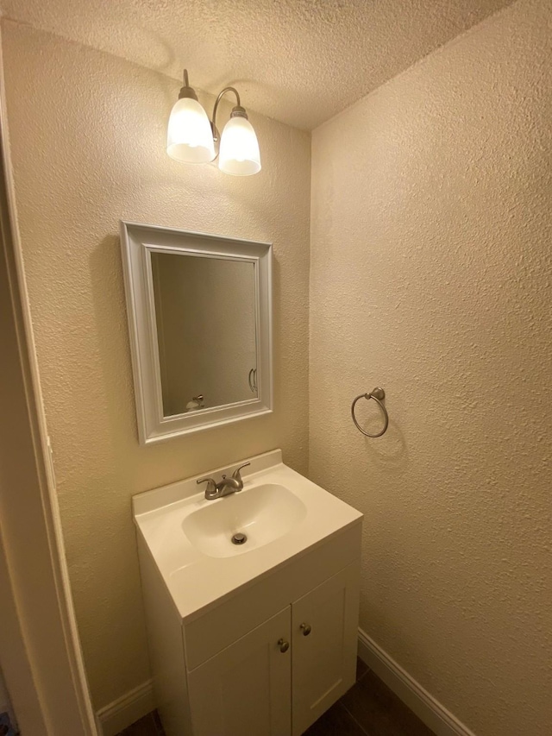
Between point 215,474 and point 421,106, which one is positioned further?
point 215,474

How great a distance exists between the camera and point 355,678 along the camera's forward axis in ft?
4.07

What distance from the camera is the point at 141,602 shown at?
1140mm

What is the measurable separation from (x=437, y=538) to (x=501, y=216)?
3.25ft

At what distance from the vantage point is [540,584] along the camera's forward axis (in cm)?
84

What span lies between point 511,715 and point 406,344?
3.69 ft

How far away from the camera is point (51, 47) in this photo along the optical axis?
0.83 meters

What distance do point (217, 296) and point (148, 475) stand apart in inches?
26.7

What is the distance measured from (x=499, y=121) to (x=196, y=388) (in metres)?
1.16

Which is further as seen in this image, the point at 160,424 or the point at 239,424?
the point at 239,424

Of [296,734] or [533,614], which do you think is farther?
[296,734]

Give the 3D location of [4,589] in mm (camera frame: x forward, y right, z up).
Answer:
(356, -303, -248)

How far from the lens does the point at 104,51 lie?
2.93 ft

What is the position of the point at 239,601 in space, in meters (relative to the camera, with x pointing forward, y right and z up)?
(0.82, -0.09, -0.60)

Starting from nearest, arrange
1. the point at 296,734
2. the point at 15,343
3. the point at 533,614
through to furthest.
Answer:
1. the point at 15,343
2. the point at 533,614
3. the point at 296,734

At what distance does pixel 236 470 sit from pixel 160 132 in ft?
3.90

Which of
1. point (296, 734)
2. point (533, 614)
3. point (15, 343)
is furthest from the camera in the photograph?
point (296, 734)

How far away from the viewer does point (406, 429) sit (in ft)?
3.63

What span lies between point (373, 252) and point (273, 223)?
16.1 inches

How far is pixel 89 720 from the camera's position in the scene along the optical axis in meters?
0.50

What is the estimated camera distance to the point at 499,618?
3.05ft

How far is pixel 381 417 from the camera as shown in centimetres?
118

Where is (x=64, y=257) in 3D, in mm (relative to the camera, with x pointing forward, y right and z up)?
(894, -594, 310)
